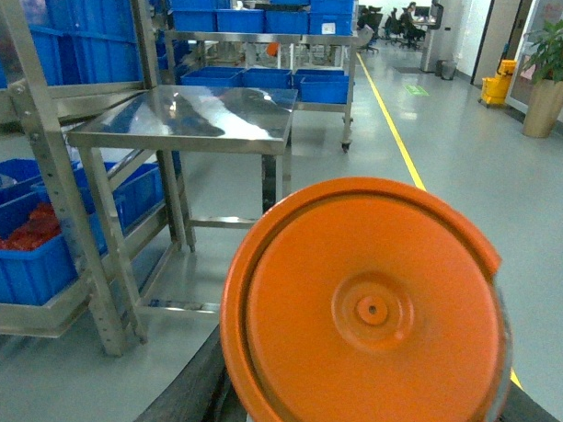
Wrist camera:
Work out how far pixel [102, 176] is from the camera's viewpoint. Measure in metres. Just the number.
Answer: 0.990
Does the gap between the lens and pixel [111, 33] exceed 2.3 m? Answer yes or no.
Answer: no
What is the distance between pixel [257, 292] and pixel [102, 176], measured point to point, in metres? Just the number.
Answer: 1.042
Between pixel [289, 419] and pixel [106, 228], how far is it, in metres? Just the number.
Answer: 1.117
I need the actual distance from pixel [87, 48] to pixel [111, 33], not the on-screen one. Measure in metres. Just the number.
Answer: 0.147
